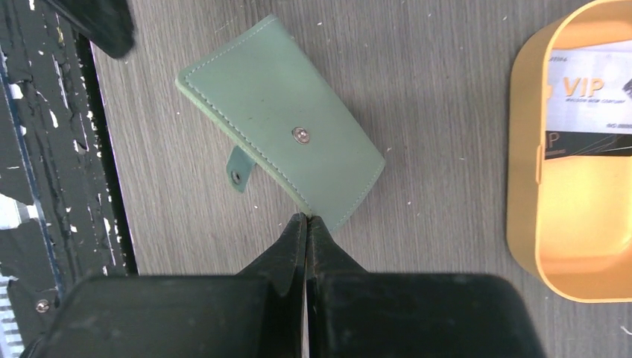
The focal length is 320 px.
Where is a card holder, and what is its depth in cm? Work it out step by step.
Pixel: (279, 138)
Edge pixels: (217, 50), (345, 221)
Apparent size = √((345 − 217)² + (221 − 50)²) = 214 px
Physical size ≈ 9.5 cm
Depth = focal length × physical size ÷ apparent size = 320 × 9.5 ÷ 214 = 14.2 cm
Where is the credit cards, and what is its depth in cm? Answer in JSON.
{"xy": [589, 104], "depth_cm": 21.9}
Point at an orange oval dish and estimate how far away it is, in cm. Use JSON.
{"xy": [525, 224], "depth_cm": 21.5}
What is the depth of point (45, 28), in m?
0.237
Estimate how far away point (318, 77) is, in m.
0.165
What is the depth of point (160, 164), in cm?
25.1
